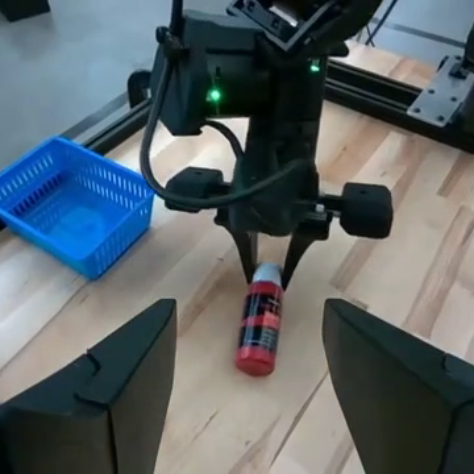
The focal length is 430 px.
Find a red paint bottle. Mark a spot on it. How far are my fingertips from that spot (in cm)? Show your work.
Where the fingertips would meet: at (252, 315), depth ≈ 11.0 cm
Red paint bottle: at (261, 331), depth ≈ 35.0 cm
Ahead = object depth - fingertip depth = 35.0 - 11.0 = 24.0 cm
Right of the fingertips ≈ 2.9 cm
Down from the fingertips ≈ 5.5 cm
Distance = √(ahead² + right² + down²) = √(24.0² + 2.9² + 5.5²) = 24.8 cm
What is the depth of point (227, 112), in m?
0.290
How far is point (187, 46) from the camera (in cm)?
26.6
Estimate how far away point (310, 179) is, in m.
0.300
